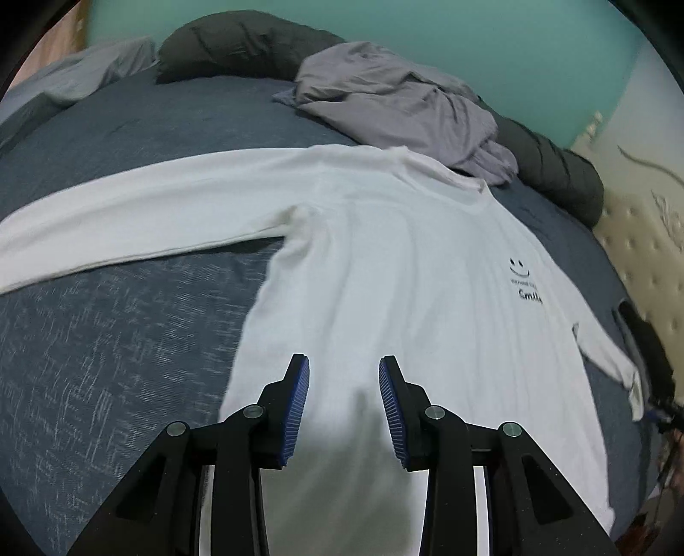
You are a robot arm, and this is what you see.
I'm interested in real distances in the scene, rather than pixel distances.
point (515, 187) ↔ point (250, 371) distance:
822 millimeters
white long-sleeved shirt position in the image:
(384, 265)
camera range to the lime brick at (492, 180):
lime brick not visible
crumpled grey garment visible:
yes
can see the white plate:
no
